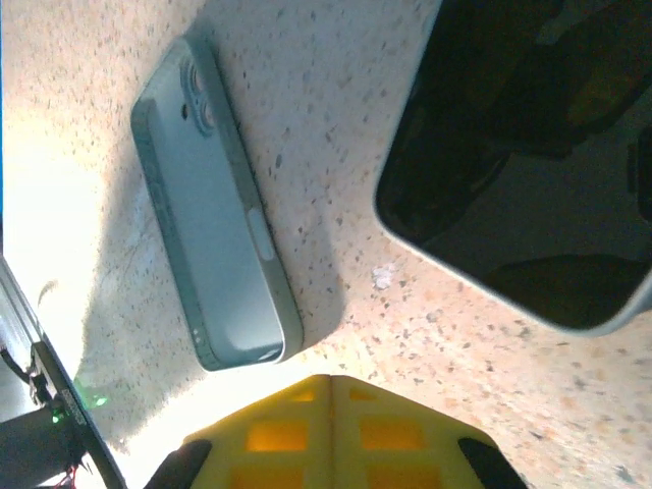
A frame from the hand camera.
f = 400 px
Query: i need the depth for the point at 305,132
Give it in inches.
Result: 5.9
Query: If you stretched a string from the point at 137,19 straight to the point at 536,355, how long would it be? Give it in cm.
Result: 24.9
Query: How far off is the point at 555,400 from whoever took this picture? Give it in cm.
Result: 10.6
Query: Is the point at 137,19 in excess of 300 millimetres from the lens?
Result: no
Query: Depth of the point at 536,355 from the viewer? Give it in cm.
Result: 10.8
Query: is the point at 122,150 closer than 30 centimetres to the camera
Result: yes
